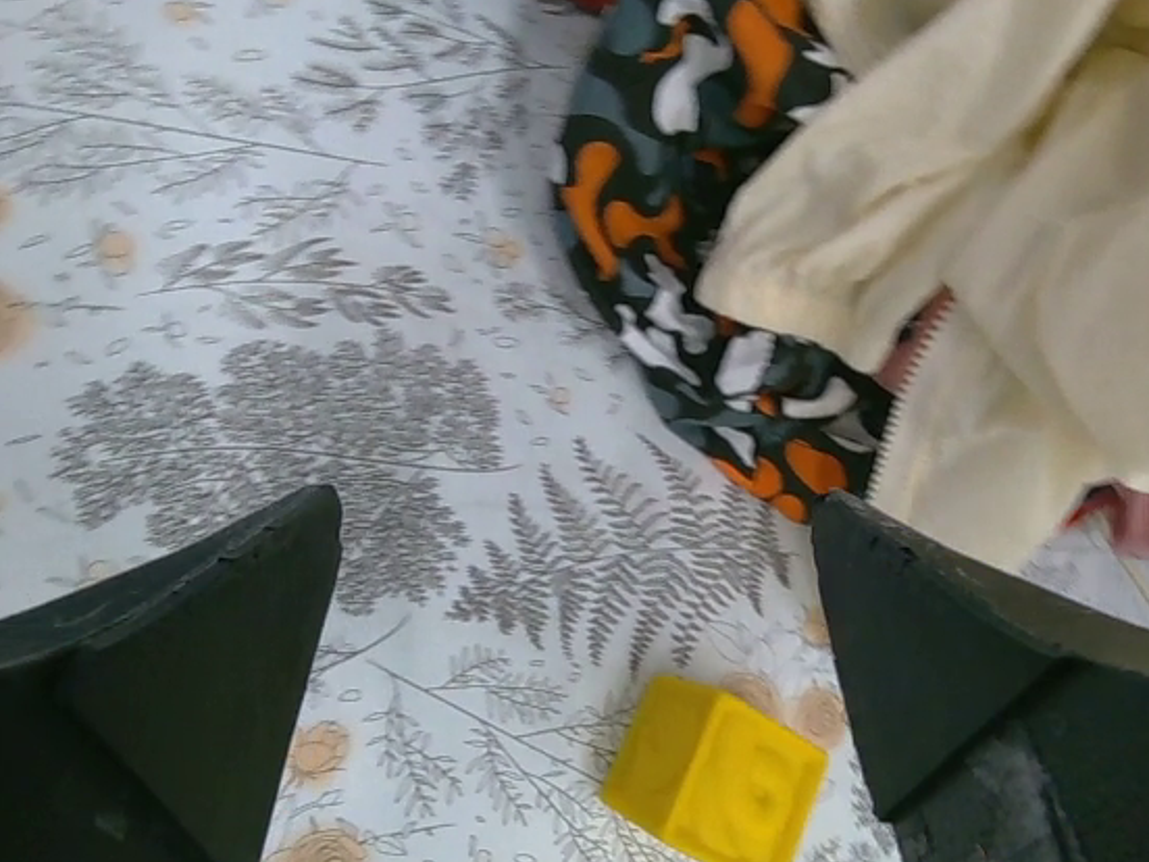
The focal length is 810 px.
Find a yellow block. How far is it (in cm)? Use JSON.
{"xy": [710, 777], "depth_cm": 28.1}
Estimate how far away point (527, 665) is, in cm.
31.5
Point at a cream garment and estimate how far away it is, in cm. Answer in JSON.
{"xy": [1029, 153], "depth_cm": 25.9}
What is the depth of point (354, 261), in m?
0.32
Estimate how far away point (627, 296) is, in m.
0.32
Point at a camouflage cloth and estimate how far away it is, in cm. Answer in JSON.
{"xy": [710, 65], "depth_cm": 28.2}
